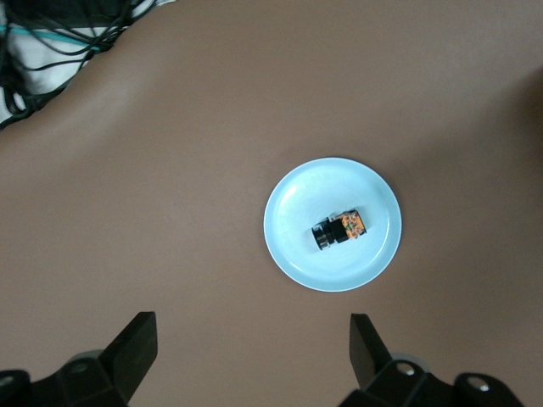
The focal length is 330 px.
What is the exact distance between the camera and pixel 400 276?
46.1cm

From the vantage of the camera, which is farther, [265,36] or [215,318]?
[215,318]

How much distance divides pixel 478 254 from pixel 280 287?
27.7 cm

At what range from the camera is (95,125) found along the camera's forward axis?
50.0cm

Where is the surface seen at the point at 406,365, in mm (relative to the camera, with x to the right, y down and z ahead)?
(43, 51, 105)

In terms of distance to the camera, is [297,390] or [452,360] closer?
[452,360]

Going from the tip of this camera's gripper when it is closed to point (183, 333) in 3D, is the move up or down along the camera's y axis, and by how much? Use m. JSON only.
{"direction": "down", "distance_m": 0.140}

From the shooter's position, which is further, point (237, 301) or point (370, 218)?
point (237, 301)

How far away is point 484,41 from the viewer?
410 mm

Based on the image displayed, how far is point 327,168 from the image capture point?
0.447 meters

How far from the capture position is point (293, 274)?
469 millimetres

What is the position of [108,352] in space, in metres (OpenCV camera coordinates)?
(-0.059, 0.052, 0.116)

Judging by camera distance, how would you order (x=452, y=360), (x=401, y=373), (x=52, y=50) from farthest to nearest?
(x=52, y=50), (x=452, y=360), (x=401, y=373)

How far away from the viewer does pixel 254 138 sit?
0.467 metres

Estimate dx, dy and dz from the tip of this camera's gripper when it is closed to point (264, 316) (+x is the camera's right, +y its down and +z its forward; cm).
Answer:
(-0.5, 10.4, 33.4)

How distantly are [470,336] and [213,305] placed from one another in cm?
37.4

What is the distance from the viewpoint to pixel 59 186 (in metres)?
0.522

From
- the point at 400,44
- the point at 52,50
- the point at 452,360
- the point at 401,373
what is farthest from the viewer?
the point at 52,50

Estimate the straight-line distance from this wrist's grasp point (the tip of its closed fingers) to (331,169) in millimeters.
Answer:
317

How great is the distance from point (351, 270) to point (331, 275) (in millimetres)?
30

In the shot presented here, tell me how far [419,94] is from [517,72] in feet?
0.389

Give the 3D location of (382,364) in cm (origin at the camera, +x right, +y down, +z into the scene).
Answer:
(3.7, 5.4, 11.3)

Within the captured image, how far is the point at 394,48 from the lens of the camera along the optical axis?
42.6cm

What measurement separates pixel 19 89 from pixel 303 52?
17.34 inches

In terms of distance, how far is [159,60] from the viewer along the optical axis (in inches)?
18.64

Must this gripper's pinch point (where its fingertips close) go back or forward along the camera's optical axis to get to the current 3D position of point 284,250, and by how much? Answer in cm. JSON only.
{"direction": "forward", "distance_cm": 30.8}

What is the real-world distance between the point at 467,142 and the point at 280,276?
0.314 m
